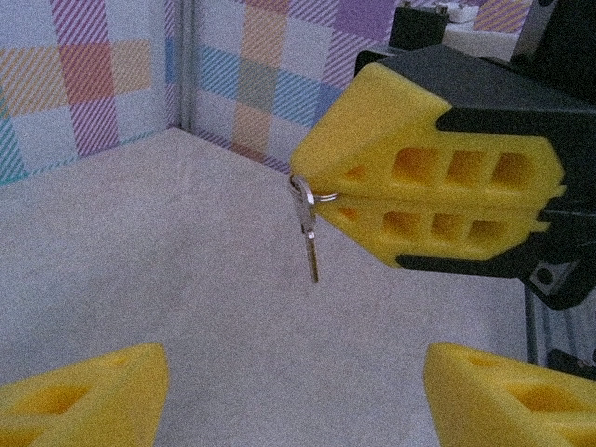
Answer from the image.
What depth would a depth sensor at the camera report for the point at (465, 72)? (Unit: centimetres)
9.5

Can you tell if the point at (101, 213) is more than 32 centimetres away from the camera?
Yes.

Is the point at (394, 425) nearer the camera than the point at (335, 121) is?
No.

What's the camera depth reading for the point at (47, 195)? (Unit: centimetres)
50.9

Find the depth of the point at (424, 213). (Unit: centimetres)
9.4

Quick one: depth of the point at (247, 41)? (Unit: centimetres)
68.5

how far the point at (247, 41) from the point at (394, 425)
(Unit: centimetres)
66.0

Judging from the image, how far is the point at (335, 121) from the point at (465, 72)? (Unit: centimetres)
3.6

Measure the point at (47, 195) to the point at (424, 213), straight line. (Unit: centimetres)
56.3

